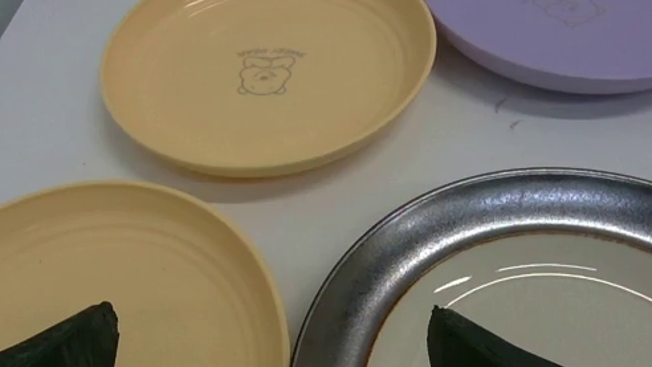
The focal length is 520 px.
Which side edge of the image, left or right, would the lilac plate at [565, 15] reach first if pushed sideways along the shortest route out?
right
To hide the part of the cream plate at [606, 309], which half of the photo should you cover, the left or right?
right
